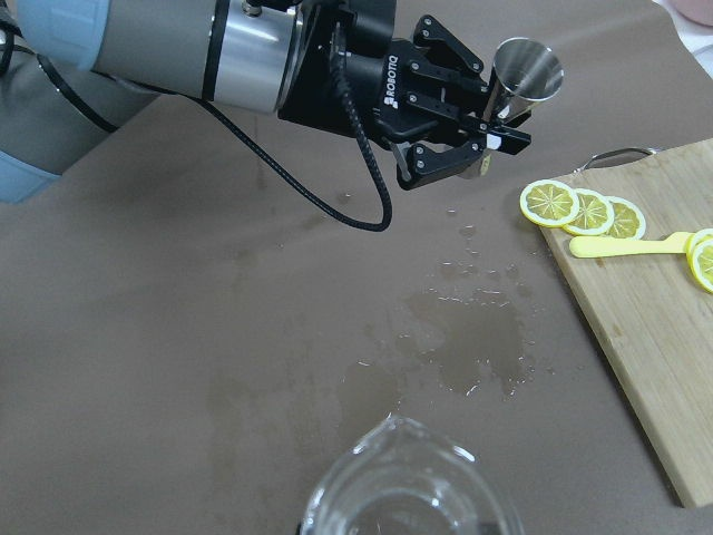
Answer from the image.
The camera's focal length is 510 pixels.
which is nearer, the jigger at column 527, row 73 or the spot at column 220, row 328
the jigger at column 527, row 73
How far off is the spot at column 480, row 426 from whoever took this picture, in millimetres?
456 mm
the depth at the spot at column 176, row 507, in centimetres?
42.6 cm
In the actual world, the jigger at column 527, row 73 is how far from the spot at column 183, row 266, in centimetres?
36.8 cm
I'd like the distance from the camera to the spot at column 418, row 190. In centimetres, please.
57.1 cm
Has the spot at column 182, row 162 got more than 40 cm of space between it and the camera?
yes
